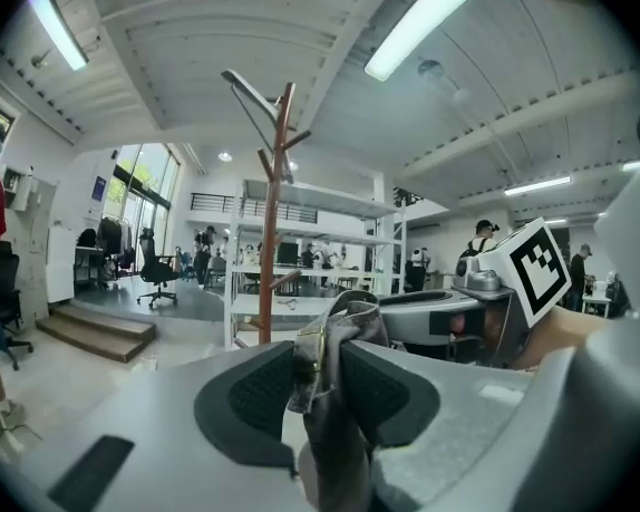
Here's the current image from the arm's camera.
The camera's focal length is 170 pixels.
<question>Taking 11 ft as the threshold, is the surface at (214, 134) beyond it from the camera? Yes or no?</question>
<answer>No.</answer>
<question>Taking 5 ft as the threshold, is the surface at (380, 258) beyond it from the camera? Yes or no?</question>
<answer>Yes.</answer>
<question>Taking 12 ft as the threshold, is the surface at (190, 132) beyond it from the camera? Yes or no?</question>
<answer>No.</answer>
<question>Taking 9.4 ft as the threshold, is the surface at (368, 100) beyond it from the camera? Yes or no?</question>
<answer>No.</answer>
